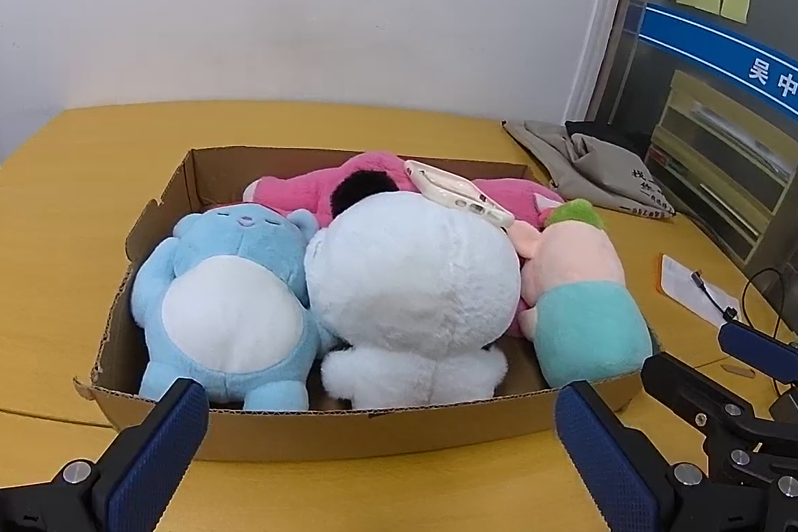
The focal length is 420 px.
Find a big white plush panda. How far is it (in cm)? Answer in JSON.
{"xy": [416, 283], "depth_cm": 26.4}
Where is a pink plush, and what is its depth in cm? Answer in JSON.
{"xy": [310, 190], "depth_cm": 45.3}
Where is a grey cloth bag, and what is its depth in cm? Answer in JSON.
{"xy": [599, 171], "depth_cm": 73.6}
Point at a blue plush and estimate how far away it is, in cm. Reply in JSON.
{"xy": [218, 301], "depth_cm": 26.5}
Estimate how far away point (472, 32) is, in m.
0.892
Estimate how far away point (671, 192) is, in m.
0.870
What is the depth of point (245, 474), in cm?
26.7
